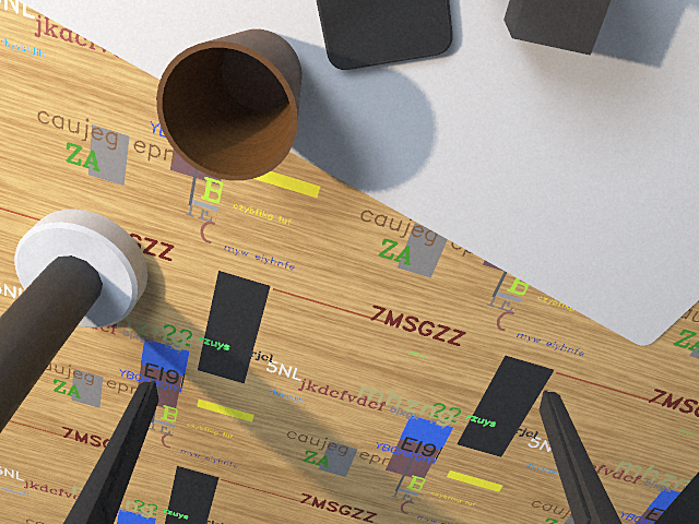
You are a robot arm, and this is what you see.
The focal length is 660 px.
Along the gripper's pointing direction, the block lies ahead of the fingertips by 23.0 cm.
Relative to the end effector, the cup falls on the left.
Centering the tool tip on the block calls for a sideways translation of 9.9 cm to the right.
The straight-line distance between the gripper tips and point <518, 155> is 29.7 cm.
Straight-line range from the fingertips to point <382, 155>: 28.8 cm.
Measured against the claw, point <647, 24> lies right.
